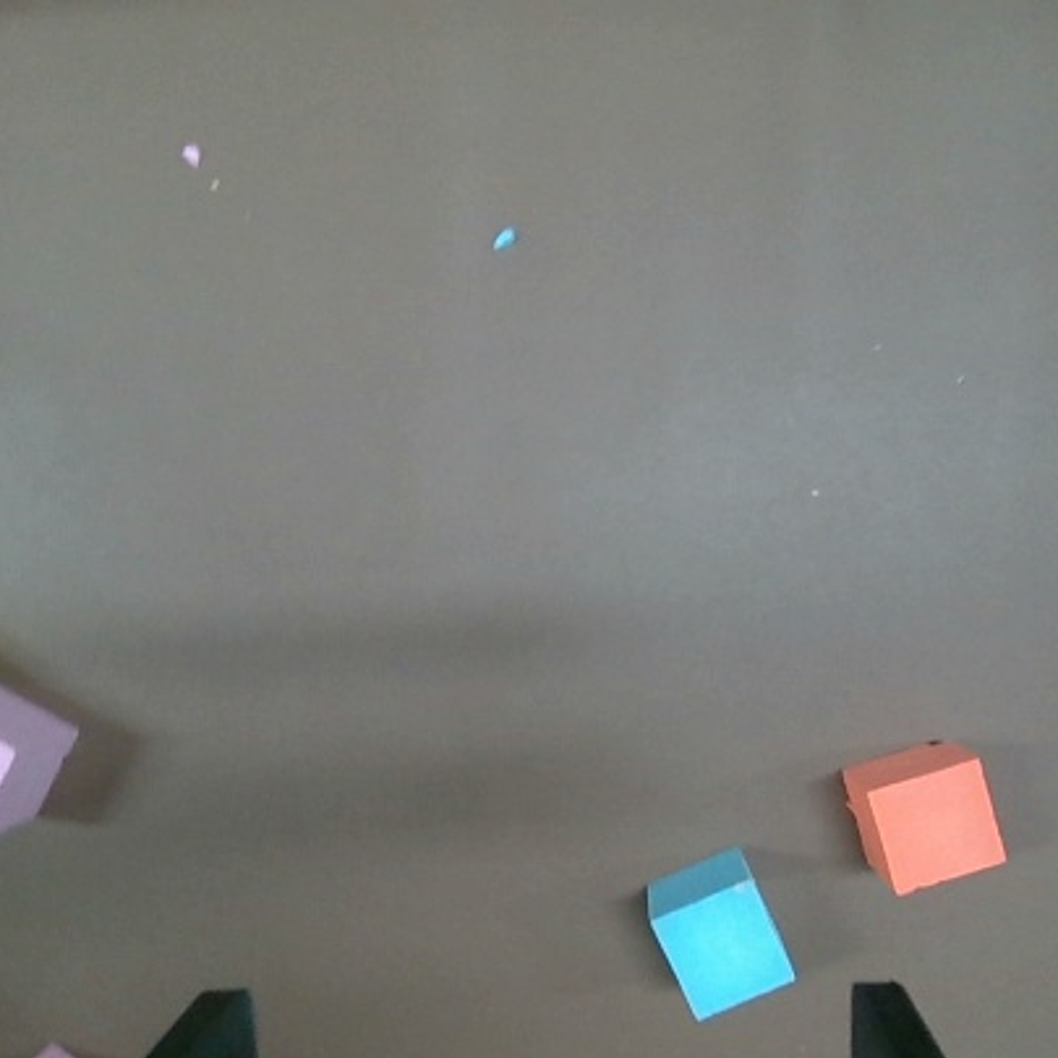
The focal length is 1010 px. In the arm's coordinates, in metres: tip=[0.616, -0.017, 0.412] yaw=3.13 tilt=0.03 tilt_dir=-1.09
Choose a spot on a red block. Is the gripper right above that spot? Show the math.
Red block: at (920, 803)
Where the gripper would land: (608, 672)
Gap right in the image ≈ 0.164 m
Gap up in the image ≈ -0.063 m
Image right, in the arm's axes = (cos(yaw), sin(yaw)) = (cos(3.13), sin(3.13)) = (-1.000, 0.012)
Image up, in the arm's axes = (-sin(yaw), cos(yaw)) = (-0.012, -1.000)
Move = gap right × image right + gap up × image up = 0.164 × (-1.000, 0.012) + (-0.063) × (-0.012, -1.000) = (-0.163, 0.065) m
Goal = tip + move = (0.616, -0.017) + (-0.163, 0.065) = (0.453, 0.048) m
Length of the move = √((-0.163)² + 0.065²) = 0.175 m
Lined up (within 0.02 m)? 0.175 ≥ 0.02, so no
